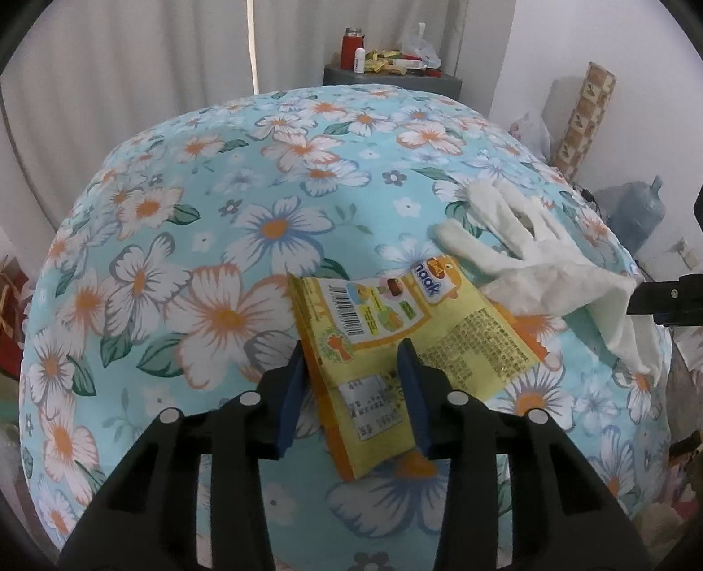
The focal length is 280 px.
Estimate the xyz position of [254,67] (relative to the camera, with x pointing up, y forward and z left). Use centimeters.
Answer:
(78.2, 71.2, 35.4)

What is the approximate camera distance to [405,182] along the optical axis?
19.3cm

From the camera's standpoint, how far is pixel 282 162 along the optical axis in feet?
0.69

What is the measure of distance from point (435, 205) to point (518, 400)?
135mm

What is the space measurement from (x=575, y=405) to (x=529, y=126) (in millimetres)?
1557

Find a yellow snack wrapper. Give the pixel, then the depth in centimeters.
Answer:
(436, 333), 12.0 centimeters

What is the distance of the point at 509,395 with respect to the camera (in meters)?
0.11

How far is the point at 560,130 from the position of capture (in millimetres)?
1071

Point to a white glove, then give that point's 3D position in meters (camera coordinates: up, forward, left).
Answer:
(547, 269), at (0.009, 0.136, -0.118)

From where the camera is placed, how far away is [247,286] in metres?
0.14

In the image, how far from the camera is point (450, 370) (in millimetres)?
109

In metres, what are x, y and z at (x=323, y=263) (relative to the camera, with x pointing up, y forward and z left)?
(0.012, 0.148, 0.015)

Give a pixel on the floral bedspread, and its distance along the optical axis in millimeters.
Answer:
(210, 246), 150 millimeters

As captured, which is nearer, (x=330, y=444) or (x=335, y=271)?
(x=330, y=444)

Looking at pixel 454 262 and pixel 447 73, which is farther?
pixel 447 73

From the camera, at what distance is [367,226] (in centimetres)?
16.7

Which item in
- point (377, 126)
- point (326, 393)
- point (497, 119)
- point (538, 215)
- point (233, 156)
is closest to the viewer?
point (326, 393)

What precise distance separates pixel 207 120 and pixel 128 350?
1.040ft

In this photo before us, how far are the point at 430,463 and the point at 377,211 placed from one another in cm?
14.8

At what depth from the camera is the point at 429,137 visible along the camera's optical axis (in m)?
0.25
